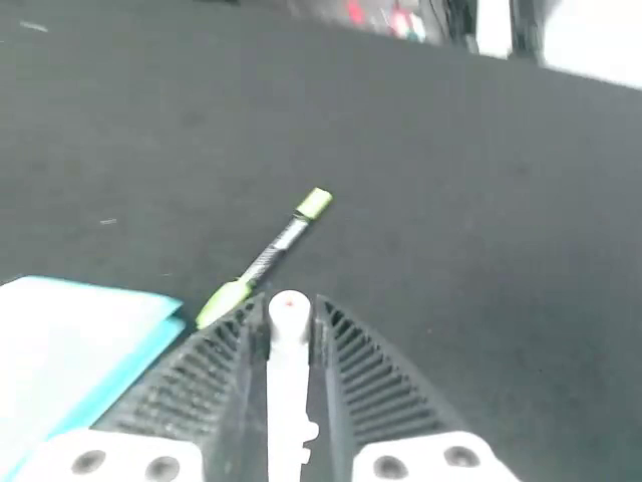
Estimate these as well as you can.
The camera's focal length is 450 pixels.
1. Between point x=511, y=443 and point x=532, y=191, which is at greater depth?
point x=532, y=191
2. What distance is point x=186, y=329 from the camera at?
around 32.8cm
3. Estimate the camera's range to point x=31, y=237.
around 33.7cm
